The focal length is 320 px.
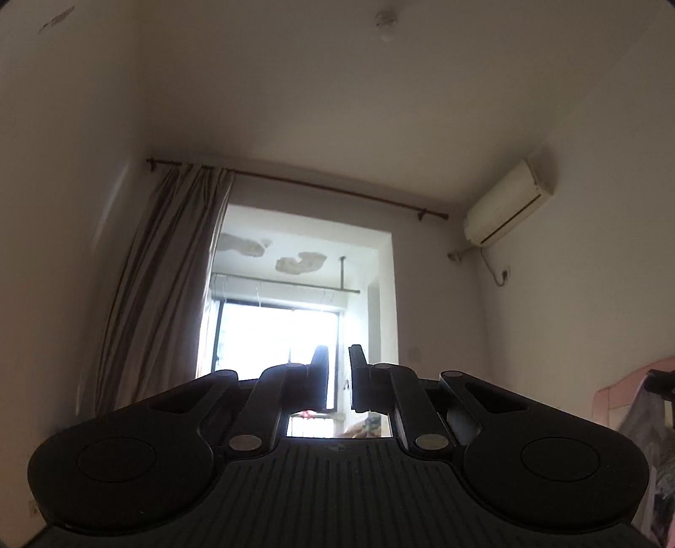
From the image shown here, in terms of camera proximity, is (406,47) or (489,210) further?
(489,210)

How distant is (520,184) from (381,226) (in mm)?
1044

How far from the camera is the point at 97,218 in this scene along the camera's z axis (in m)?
1.35

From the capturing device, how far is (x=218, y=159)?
1.96 meters

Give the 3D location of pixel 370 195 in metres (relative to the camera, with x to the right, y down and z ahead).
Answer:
(0.238, -0.618, 2.307)

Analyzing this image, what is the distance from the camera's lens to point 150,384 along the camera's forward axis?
4.448ft

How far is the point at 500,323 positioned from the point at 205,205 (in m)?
2.15

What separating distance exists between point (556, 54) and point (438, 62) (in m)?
0.71

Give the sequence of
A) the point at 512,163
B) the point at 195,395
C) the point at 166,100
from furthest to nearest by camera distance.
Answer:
the point at 512,163 > the point at 166,100 > the point at 195,395

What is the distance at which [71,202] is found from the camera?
106.9cm

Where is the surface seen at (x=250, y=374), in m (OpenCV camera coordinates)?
(-0.973, 1.058, 3.286)

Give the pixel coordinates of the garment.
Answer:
(643, 426)

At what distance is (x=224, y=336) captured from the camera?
3.36 m

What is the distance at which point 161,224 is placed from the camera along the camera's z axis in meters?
1.67

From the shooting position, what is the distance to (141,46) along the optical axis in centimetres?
107.9

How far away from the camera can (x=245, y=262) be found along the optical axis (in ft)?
10.86

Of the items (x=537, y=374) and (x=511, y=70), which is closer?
(x=511, y=70)

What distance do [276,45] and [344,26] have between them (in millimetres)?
344
